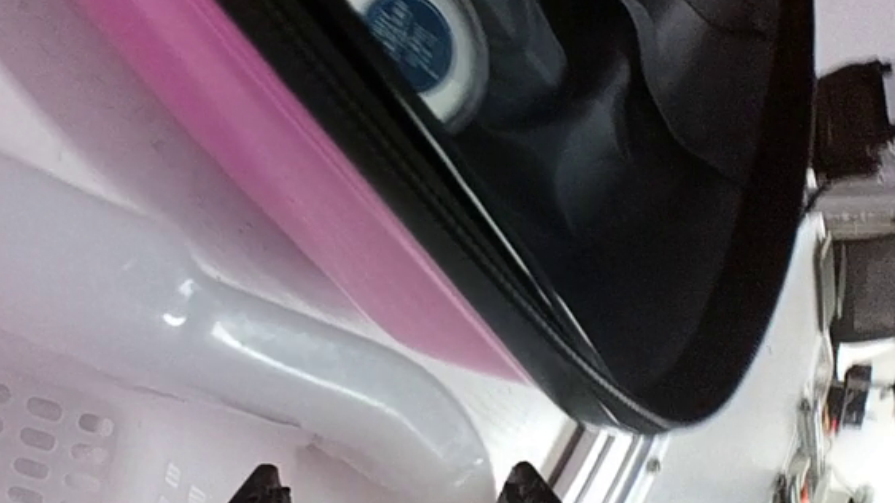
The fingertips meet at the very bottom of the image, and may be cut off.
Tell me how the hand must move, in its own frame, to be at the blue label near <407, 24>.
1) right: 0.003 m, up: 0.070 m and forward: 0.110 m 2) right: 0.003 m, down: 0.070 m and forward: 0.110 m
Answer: 1
